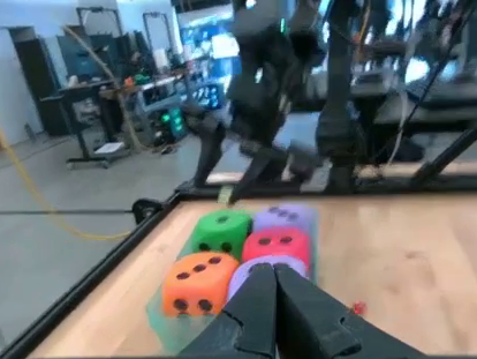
Does the purple die at column 289, row 215 appear on the right-hand side relative to the gripper? (Y/N)
Answer: Y.
Relative to the gripper, is the dice at column 201, row 275 on the left? (Y/N)
Answer: Y.
